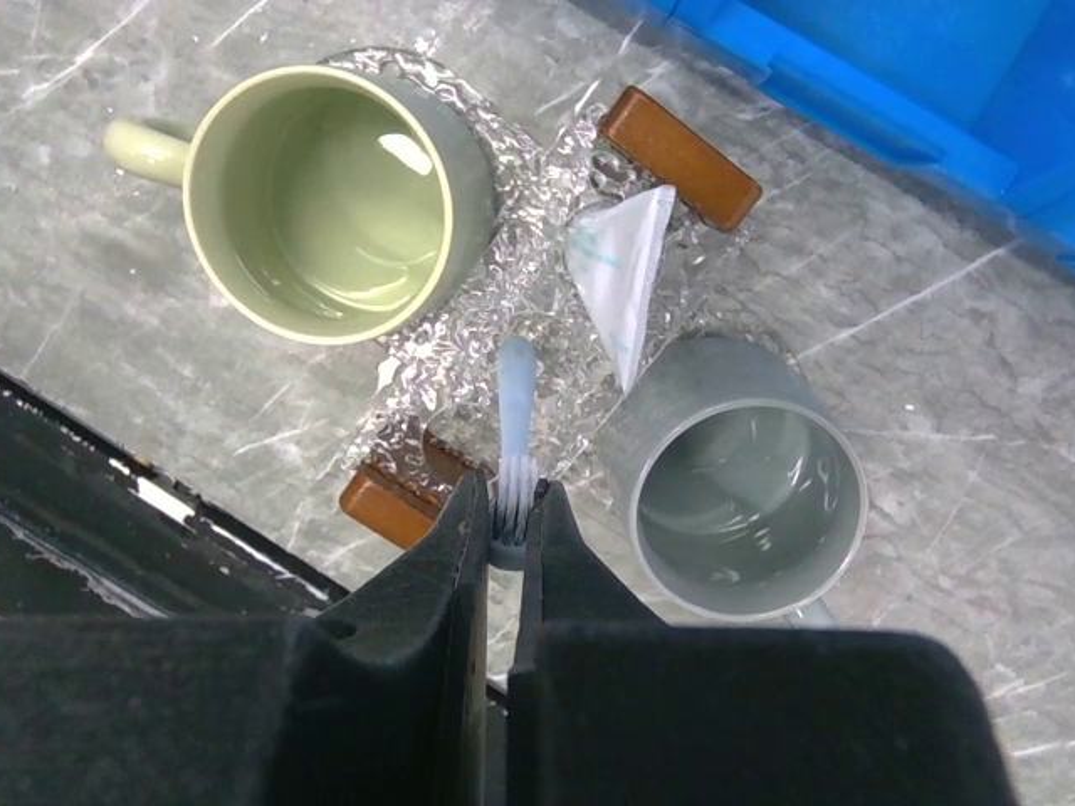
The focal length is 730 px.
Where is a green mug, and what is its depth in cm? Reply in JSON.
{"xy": [330, 168], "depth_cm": 31.8}
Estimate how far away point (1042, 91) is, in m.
0.276
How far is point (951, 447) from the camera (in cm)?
35.8
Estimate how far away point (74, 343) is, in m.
0.349
